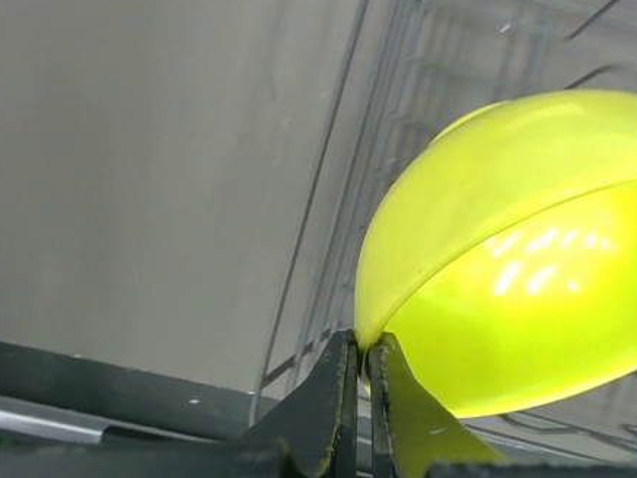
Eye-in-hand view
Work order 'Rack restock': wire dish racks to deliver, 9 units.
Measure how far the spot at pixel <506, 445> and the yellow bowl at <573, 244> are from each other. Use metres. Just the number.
0.175
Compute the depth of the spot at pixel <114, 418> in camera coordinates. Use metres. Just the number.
0.333
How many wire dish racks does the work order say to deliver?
The work order says to deliver 9 units.
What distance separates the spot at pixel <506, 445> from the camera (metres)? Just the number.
0.309
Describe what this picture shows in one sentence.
A dark gripper holds a bright yellow bowl by its rim over a metal wire rack.
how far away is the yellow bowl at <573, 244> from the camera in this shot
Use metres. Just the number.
0.180
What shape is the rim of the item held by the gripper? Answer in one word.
Round
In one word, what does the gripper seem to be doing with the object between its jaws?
Holding
